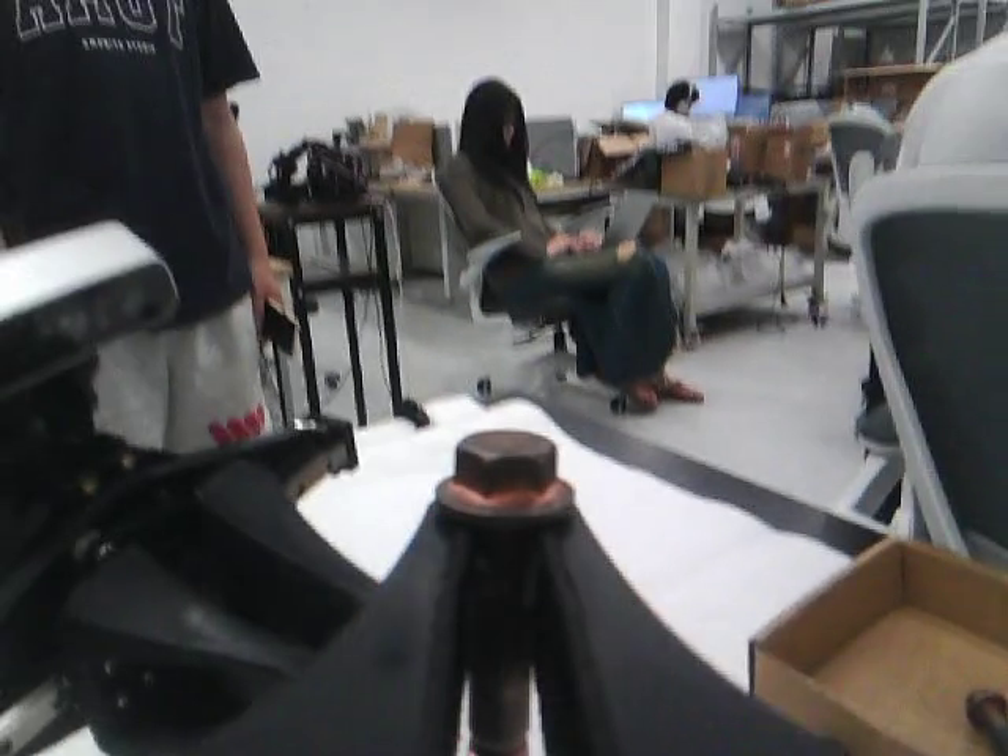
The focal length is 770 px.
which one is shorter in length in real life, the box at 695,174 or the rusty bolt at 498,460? the rusty bolt
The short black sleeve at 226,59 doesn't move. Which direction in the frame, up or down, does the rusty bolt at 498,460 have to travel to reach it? up
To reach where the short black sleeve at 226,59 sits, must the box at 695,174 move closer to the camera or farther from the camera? closer
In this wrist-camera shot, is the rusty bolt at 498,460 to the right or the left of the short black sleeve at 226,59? right
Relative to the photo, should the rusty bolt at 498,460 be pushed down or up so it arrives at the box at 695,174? up
